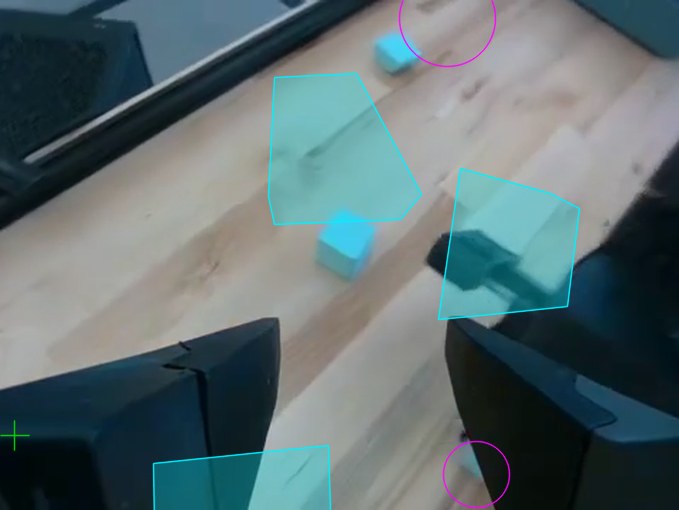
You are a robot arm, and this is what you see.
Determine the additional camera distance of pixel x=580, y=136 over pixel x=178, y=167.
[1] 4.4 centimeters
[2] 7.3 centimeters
[2]
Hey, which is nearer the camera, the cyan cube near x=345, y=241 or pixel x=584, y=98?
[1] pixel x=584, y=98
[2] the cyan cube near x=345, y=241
[2]
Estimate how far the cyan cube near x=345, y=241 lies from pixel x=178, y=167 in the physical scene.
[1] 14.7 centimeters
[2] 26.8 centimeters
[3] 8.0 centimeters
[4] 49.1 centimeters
[1]
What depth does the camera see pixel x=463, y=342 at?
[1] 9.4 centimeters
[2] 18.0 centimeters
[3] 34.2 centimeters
[1]
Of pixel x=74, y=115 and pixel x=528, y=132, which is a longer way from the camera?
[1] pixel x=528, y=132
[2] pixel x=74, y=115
[2]
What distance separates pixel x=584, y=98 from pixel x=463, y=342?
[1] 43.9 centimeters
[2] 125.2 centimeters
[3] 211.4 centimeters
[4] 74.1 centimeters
[1]
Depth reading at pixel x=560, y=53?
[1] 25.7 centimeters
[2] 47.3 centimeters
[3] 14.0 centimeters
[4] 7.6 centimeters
[2]
